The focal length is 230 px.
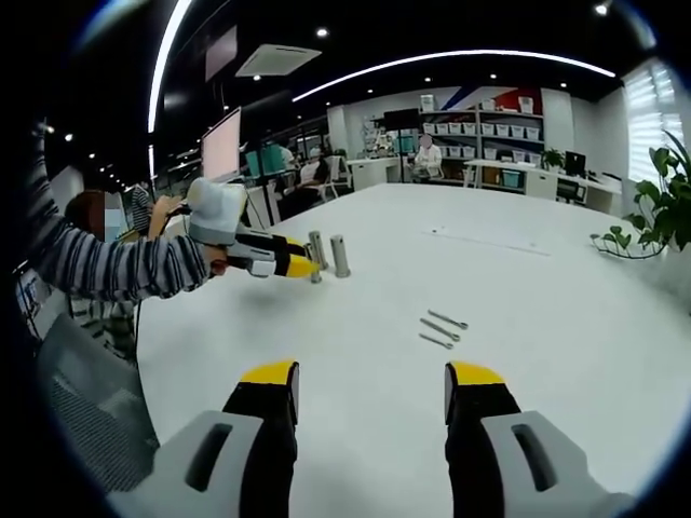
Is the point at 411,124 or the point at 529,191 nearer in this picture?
the point at 529,191

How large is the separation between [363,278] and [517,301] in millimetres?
226

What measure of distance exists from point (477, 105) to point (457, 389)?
5.48 metres

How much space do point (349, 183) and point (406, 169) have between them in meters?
1.09

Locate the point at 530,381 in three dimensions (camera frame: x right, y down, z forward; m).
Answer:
(0.158, 0.109, 0.145)

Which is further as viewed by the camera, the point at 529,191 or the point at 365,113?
the point at 365,113

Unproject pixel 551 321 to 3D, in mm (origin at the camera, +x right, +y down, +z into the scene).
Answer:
(234, 70, 199)

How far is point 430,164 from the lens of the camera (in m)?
3.65

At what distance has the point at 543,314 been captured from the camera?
0.695ft

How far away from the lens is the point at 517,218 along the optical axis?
1.695 feet

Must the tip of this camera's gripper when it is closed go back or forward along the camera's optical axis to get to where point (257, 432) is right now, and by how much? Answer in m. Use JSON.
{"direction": "back", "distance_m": 0.074}

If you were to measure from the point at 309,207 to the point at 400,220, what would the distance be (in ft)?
6.57

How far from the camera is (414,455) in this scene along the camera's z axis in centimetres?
11.8

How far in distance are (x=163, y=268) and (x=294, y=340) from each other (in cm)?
17.8

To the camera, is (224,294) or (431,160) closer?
(224,294)

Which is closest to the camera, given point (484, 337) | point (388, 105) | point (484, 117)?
point (484, 337)

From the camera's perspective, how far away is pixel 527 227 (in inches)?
17.97

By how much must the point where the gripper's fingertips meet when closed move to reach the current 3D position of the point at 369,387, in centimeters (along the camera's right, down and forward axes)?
(0.5, 4.8, 5.5)

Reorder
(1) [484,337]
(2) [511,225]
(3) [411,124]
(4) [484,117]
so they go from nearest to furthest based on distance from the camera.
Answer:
(1) [484,337] < (2) [511,225] < (3) [411,124] < (4) [484,117]

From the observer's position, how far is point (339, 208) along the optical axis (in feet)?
2.46

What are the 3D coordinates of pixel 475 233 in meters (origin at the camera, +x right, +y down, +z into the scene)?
(0.253, -0.066, 0.450)

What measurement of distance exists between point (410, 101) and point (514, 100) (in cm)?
254.3

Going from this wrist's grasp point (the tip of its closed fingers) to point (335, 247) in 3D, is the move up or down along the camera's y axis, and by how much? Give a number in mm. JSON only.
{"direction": "up", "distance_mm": 86}

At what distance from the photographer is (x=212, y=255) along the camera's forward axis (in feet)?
0.76

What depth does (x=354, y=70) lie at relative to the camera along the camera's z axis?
10.622ft

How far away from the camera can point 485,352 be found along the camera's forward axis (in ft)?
0.63

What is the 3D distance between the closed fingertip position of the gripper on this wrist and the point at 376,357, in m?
0.09
